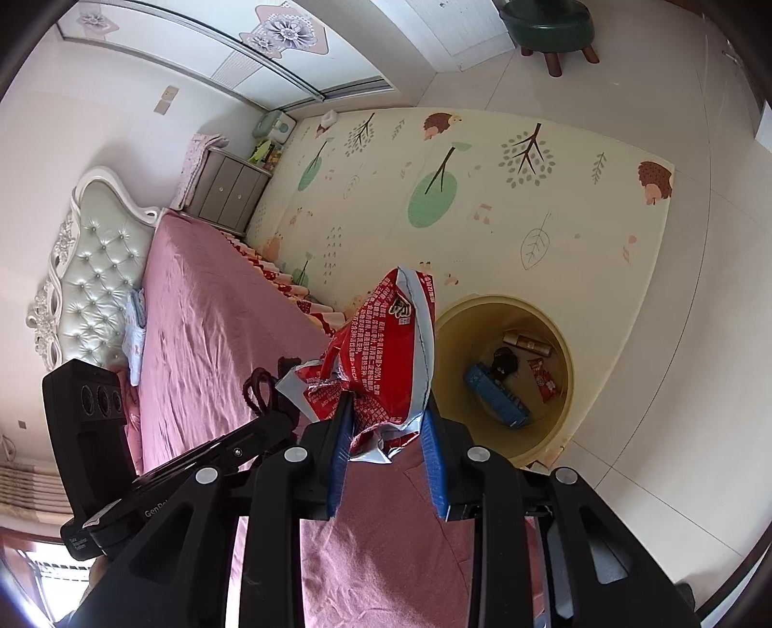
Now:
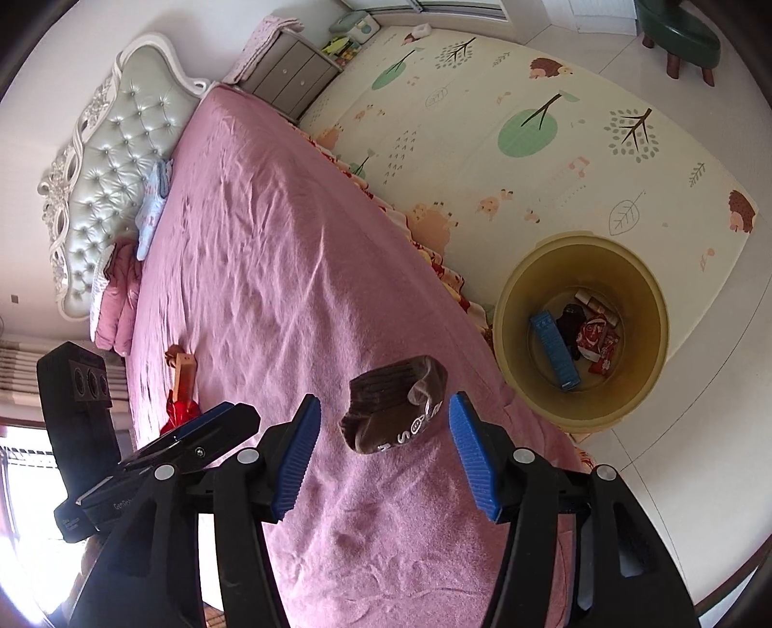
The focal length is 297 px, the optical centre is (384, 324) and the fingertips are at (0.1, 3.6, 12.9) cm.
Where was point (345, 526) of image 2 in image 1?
[305, 572]
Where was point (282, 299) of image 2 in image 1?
[237, 421]
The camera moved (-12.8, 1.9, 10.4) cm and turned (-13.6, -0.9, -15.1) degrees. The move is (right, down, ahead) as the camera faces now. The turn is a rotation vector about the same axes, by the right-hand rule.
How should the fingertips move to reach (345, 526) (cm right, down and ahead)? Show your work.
Match in image 1: (305, 572)
Lens distortion: too large to triangulate
Depth ≈ 22.8 cm
Right of the camera ≈ -3.6 cm
Down from the camera ≈ 18.7 cm
Offset = (right, down, depth) - fingertips = (-3.6, 18.7, 22.8) - (0.1, 3.6, 12.9) = (-3.7, 15.1, 9.9) cm
Would the fingertips close on that exact spot? no
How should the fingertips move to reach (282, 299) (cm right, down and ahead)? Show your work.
Match in image 1: (237, 421)
Lens distortion: too large to triangulate
Depth ≈ 33.0 cm
Right of the camera ≈ -11.8 cm
Down from the camera ≈ -2.9 cm
Offset = (right, down, depth) - fingertips = (-11.8, -2.9, 33.0) - (0.1, 3.6, 12.9) = (-11.9, -6.5, 20.1) cm
Would the fingertips close on that exact spot? no
